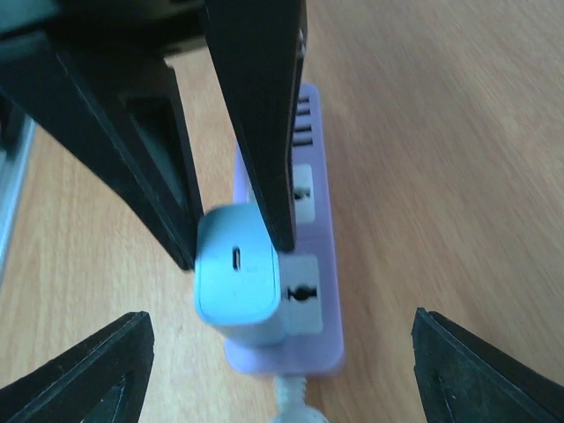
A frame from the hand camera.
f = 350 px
Is the plug at 238,293 located on the left relative to the gripper in this image?
=> yes
Estimate the straight-line distance from the gripper tips to the purple socket strip. No need to be exact.
=> about 2 inches
